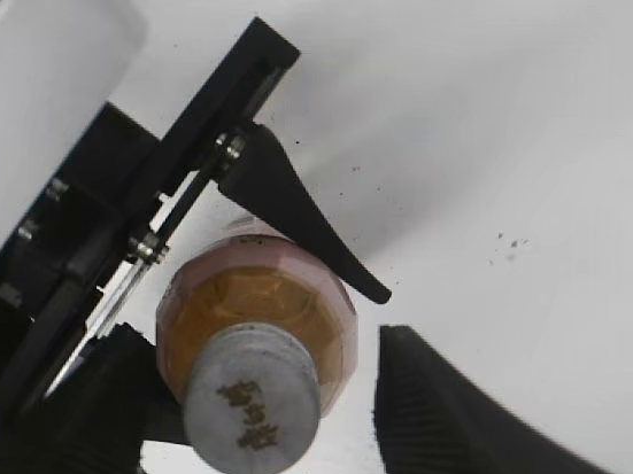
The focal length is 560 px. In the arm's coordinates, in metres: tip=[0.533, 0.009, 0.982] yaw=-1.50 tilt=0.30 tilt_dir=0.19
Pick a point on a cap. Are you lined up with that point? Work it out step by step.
Cap: pixel (251, 401)
Going straight down, the gripper lands at: (262, 372)
Offset right in the image ≈ -0.002 m
Offset up in the image ≈ -0.003 m
Image right, in the arm's axes = (cos(yaw), sin(yaw)) = (cos(-1.50), sin(-1.50)) = (0.071, -0.997)
Image up, in the arm's axes = (-sin(yaw), cos(yaw)) = (0.997, 0.071)
Move = offset right × image right + offset up × image up = -0.002 × (0.071, -0.997) + (-0.003) × (0.997, 0.071) = (-0.003, 0.002) m
Target = tip + move = (0.533, 0.009) + (-0.003, 0.002) = (0.530, 0.011) m
Distance to move = √((-0.003)² + 0.002²) = 0.004 m
Lined up (within 0.02 m)? 0.004 < 0.02, so yes
